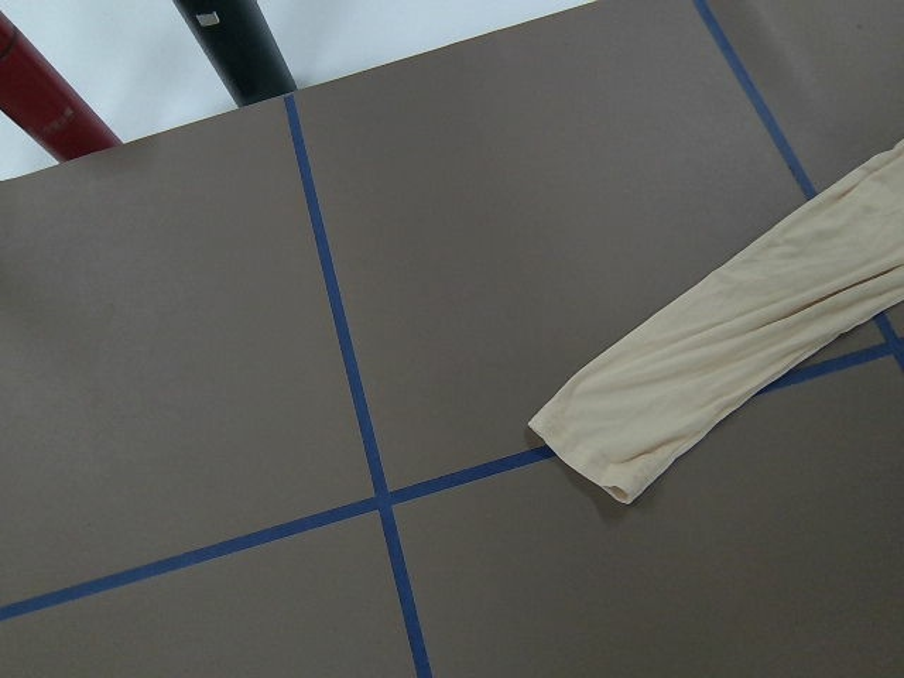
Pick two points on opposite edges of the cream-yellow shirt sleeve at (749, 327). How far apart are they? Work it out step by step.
Actual size: about 9.0 cm
Edge pixels: (710, 274), (783, 373)
Size in the image = sqrt((783 - 710)^2 + (373 - 274)^2) = 123 px
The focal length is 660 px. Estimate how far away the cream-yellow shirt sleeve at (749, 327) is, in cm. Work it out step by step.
Distance = focal length * actual size / size in the image = 660 * 9.0 / 123 = 48.3 cm
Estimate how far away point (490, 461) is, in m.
0.48
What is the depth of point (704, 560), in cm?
44.5
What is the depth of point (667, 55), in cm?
57.2
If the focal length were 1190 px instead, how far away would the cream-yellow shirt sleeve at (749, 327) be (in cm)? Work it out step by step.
Distance = focal length * actual size / size in the image = 1190 * 9.0 / 123 = 87.1 cm
